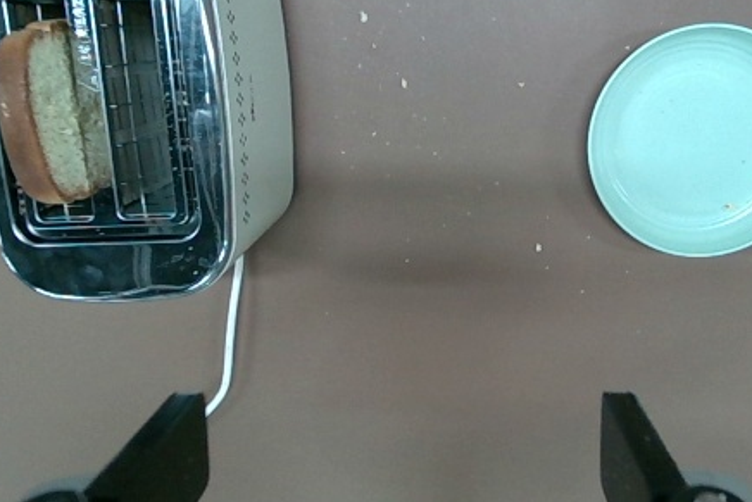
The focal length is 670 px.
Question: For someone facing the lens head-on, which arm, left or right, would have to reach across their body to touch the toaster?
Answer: left

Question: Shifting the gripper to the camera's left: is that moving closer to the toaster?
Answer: yes

